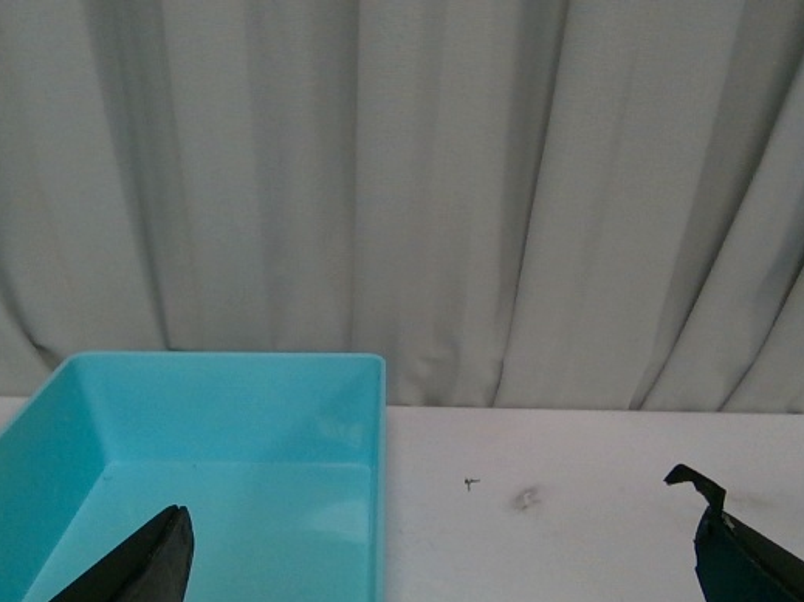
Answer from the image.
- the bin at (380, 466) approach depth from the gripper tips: 8.8in
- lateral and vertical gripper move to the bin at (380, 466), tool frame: 0.2in left, then 6.5in down
